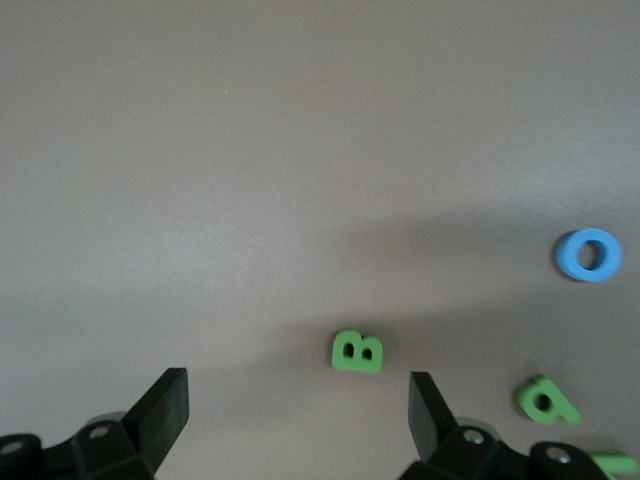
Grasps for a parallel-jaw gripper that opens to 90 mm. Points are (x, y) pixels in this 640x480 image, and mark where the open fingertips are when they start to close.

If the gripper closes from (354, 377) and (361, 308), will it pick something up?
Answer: Yes

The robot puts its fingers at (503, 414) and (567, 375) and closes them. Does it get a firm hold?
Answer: Yes

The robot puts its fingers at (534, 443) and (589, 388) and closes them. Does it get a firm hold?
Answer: Yes

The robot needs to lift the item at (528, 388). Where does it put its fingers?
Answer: [[512, 424], [571, 381]]

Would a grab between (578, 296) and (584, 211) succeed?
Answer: Yes

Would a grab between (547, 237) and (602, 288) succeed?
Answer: Yes

